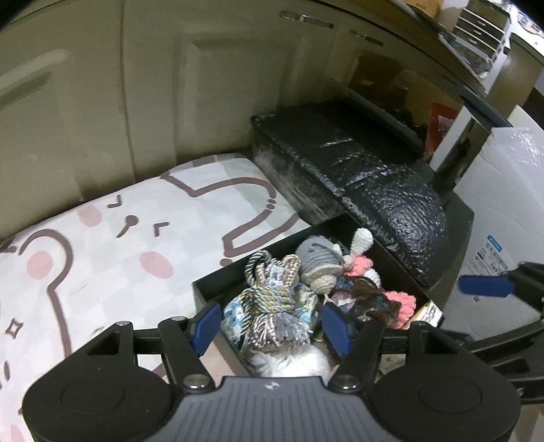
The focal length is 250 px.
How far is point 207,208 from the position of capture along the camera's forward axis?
33.7 cm

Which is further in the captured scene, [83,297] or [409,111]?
[409,111]

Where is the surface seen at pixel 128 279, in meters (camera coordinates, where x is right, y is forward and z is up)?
(-0.162, 0.254, -0.035)

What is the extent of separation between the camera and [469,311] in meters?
0.392

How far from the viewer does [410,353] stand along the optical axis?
0.230ft

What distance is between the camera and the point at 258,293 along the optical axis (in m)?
0.212

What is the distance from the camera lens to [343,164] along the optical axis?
1.068ft

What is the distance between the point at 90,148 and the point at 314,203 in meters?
0.317

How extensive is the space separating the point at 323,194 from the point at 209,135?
0.689ft

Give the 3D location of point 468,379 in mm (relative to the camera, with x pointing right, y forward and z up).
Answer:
(56, 48, -37)

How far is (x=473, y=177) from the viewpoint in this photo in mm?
334

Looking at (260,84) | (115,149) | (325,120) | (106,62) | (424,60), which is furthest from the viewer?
(424,60)

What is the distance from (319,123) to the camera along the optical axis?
1.238ft

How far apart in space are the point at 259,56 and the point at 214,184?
0.213m

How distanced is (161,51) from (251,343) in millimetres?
337

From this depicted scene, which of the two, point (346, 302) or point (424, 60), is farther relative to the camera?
point (424, 60)

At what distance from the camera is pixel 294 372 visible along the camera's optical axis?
184mm

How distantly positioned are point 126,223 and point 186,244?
9.2 cm

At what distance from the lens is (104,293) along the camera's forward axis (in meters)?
0.236

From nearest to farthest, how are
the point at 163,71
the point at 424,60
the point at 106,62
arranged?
the point at 106,62, the point at 163,71, the point at 424,60

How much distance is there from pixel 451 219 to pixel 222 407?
401mm

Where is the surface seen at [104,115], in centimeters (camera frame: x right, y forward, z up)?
(-21.1, 23.6, 16.8)
